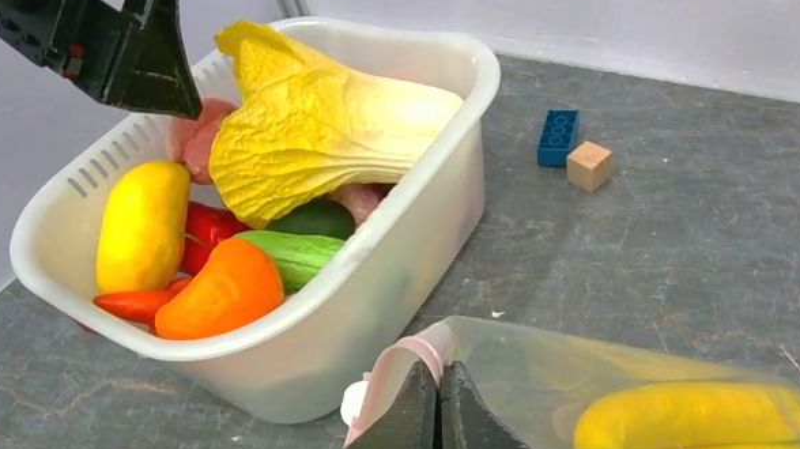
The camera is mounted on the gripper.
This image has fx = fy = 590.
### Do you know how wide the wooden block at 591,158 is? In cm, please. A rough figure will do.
4 centimetres.

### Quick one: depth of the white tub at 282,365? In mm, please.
370 millimetres.

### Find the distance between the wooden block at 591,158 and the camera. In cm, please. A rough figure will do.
53 centimetres.

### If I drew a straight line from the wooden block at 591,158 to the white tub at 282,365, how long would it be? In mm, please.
332 millimetres.

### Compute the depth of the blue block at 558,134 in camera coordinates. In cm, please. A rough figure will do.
57 centimetres.

